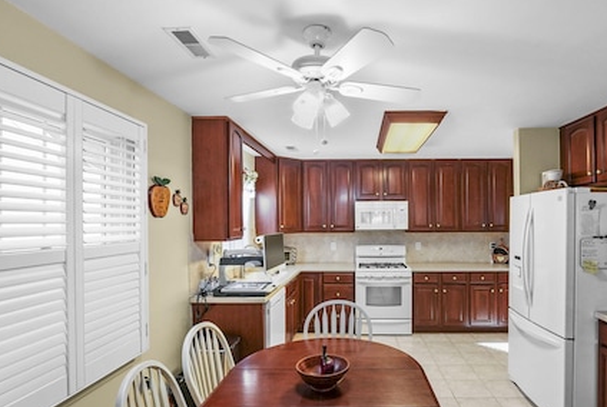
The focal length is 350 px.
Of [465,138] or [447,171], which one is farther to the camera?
[447,171]

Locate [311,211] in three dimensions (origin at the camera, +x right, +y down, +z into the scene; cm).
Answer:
(16, 13, 514)

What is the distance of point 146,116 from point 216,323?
1.66 metres

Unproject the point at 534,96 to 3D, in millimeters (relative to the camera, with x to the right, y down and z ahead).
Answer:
(1649, -752, 2370)

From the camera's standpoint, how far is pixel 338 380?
147 centimetres

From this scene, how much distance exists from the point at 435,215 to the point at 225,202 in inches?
120

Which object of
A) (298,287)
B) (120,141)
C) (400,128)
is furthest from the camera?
(298,287)

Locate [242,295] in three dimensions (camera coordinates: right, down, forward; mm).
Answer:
(-490, 798, 3055)

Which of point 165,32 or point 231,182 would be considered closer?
point 165,32

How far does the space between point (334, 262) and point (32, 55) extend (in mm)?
4277

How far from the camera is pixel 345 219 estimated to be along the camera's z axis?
5079 mm

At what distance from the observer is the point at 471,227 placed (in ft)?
15.4

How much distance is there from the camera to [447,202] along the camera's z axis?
4.80 m

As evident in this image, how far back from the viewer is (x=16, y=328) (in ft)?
5.01

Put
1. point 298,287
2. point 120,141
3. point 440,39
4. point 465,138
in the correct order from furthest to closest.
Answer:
point 298,287 → point 465,138 → point 120,141 → point 440,39

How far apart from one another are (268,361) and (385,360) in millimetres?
630

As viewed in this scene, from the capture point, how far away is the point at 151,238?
256 centimetres

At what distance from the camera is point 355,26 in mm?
1613

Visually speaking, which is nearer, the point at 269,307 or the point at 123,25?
the point at 123,25

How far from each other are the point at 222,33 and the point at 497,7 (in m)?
1.20

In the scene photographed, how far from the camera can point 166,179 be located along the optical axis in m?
2.69

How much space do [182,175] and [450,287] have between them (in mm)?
3499

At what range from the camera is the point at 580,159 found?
9.24 feet
